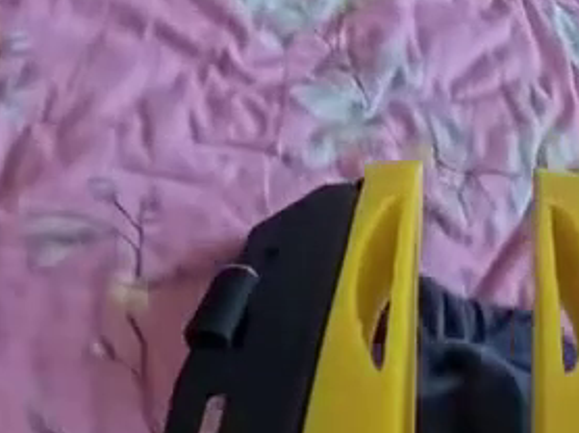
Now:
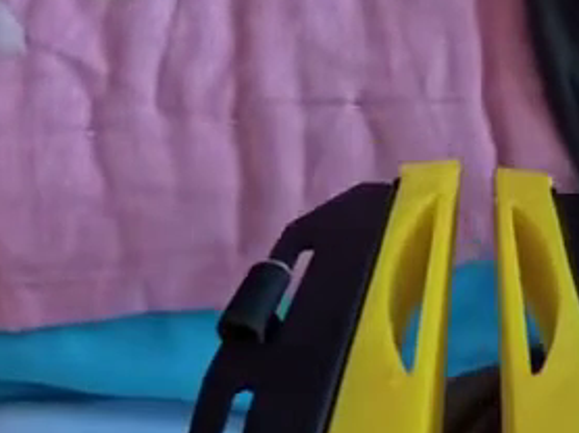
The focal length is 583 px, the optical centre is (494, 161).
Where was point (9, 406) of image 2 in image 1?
out of view
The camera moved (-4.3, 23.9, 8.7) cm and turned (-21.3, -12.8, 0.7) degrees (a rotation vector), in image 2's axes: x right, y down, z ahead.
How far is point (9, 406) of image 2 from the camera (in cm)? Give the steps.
In image 1: out of view, so can't triangulate
Estimated depth ≈ 18.5 cm
